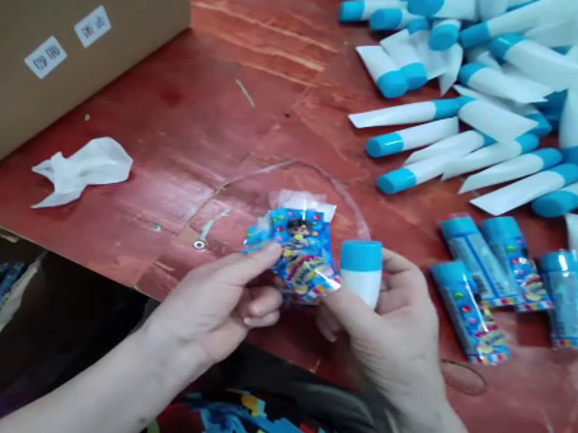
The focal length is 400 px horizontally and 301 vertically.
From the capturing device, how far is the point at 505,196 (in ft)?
1.503

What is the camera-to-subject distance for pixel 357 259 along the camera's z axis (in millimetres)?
295

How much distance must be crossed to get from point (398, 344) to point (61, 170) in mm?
334

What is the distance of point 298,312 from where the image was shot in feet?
1.164

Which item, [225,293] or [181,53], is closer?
[225,293]

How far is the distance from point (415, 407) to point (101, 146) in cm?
39.7

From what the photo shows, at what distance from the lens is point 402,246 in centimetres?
41.8

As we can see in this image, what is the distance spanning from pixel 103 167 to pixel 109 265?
0.422ft

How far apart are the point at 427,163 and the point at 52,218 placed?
38.7 centimetres

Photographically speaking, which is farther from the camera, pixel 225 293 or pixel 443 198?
pixel 443 198

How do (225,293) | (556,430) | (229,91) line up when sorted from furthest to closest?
(229,91), (556,430), (225,293)

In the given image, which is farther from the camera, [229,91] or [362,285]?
[229,91]

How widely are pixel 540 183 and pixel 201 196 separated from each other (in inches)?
13.25

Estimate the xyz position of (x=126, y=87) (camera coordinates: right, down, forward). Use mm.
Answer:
(-191, -201, 453)

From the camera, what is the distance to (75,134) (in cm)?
41.1

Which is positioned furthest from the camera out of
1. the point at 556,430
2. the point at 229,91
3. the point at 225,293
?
the point at 229,91

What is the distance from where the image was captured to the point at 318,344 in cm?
35.0

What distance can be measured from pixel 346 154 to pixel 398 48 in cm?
20.0

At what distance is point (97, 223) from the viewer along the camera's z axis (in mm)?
368

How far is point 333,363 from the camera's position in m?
0.348

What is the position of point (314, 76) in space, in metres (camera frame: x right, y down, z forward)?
(0.023, -0.220, 0.513)

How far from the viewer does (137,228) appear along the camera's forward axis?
1.219 feet

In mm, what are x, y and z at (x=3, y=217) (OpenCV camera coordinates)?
(-288, -1, 352)
